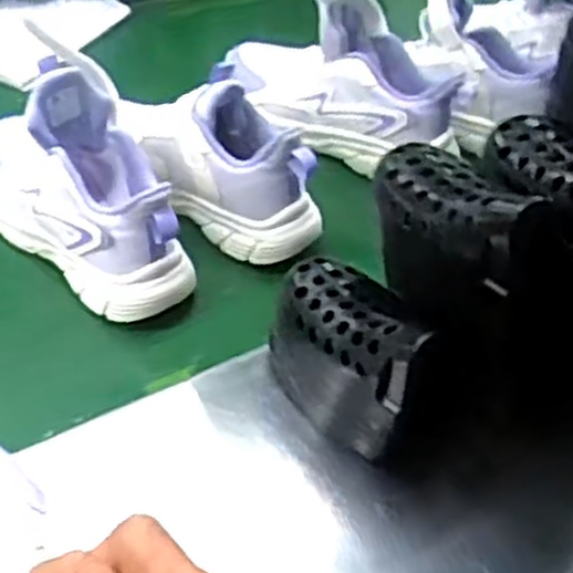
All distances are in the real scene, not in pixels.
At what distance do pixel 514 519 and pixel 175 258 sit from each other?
0.295 metres

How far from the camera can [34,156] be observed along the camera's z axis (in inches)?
25.75

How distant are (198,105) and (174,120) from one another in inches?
1.47

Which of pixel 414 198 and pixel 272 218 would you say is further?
pixel 272 218

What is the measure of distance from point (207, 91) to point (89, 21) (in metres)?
0.348

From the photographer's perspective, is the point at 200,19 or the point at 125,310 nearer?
the point at 125,310

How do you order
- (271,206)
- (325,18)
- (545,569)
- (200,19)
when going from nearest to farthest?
(545,569)
(271,206)
(325,18)
(200,19)

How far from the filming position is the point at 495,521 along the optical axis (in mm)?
561

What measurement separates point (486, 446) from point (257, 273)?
237 millimetres

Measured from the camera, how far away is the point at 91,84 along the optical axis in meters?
0.640

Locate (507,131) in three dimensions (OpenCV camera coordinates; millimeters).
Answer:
(138, -98, 560)

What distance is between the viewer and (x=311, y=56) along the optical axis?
2.726 ft

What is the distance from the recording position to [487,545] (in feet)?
1.831

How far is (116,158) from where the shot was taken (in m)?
0.672

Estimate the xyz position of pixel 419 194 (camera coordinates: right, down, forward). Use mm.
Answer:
(74, -51, 491)

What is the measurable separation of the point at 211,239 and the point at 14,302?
164 mm

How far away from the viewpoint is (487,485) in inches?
22.20

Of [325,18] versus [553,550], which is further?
[325,18]

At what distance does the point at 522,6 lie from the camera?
953 mm

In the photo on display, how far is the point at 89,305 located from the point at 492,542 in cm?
32.5

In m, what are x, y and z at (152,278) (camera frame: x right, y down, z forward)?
(-0.098, -0.006, 0.636)

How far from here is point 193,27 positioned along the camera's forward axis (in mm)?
1076

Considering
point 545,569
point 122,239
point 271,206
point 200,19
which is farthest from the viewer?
point 200,19
